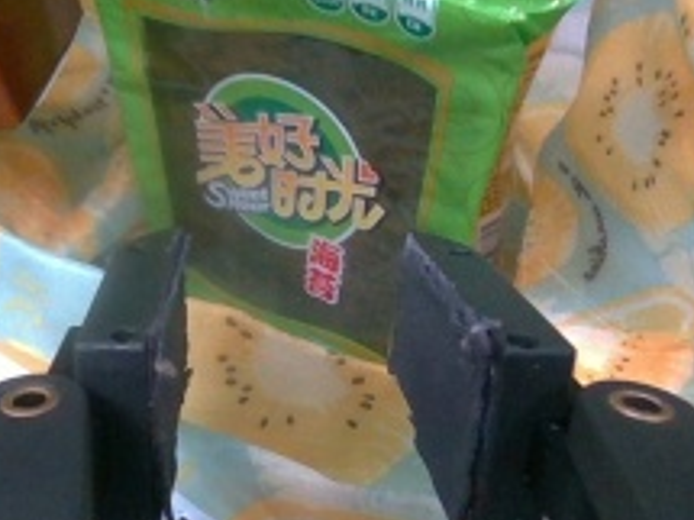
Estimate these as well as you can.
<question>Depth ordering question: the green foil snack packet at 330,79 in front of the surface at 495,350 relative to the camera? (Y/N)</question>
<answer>N</answer>
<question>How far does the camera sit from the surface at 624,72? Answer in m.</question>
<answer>0.187 meters</answer>
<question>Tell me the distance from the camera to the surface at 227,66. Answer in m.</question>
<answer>0.163 meters</answer>
